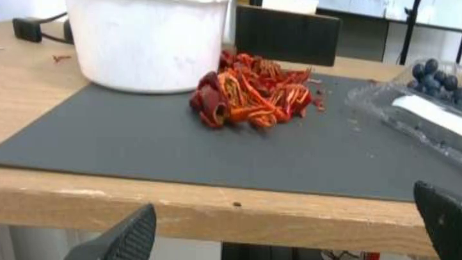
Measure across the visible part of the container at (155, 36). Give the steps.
Physical size ≈ 18.2 cm
Edges: (72, 30), (221, 42)
Size in pixels = √((221 - 72)² + (42 - 30)²) = 149 px
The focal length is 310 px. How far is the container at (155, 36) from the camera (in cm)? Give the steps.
Distance = focal length · physical size / size in pixels = 310 · 18.2 / 149 = 37.9 cm
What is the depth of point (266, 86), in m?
0.398
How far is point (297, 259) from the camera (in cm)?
133.3
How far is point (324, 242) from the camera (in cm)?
22.9
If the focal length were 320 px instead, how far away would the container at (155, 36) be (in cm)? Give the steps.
Distance = focal length · physical size / size in pixels = 320 · 18.2 / 149 = 39.1 cm
